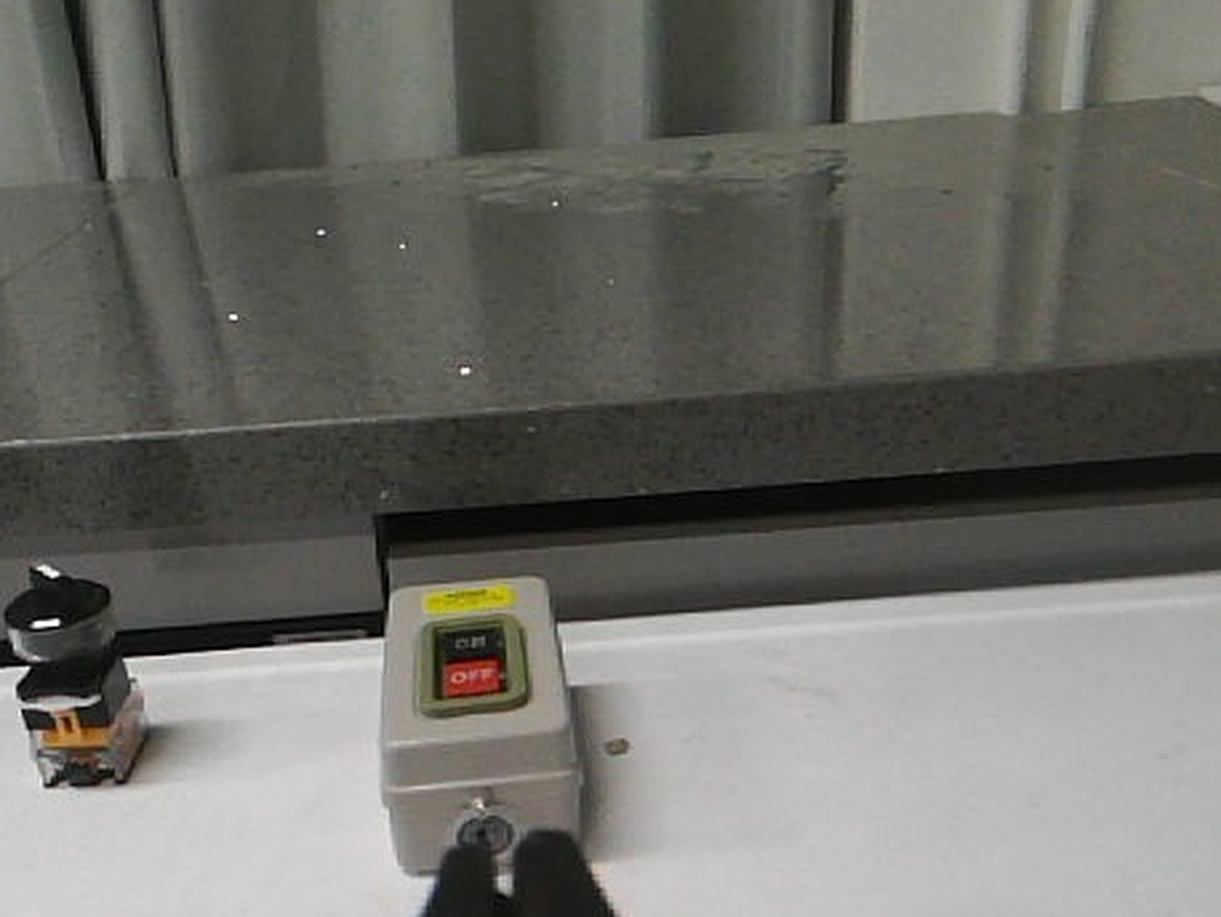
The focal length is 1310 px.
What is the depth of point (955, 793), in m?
0.416
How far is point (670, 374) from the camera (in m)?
0.508
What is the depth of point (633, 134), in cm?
104.2
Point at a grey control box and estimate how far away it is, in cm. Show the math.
Position in the image: (481, 742)
Edges: (382, 733), (573, 715)
Apparent size = sqrt((573 - 382)^2 + (733 - 715)^2) = 192 px
Actual size ≈ 5.6 cm
Depth = focal length * actual size / apparent size = 1310 * 5.6 / 192 = 38.2 cm
